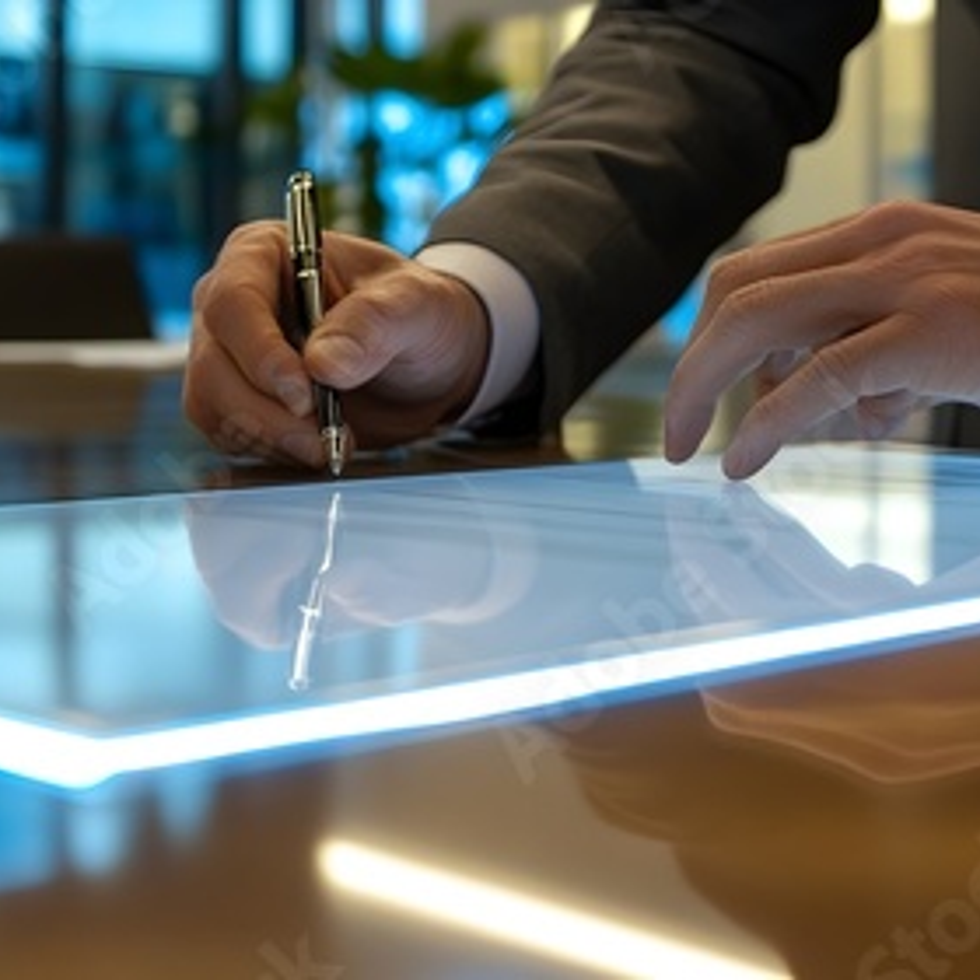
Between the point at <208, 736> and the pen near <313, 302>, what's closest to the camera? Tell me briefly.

Going with the point at <208, 736>.

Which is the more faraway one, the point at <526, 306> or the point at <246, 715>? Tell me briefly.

The point at <526, 306> is more distant.

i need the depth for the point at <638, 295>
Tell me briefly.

It's 1.52 meters away.

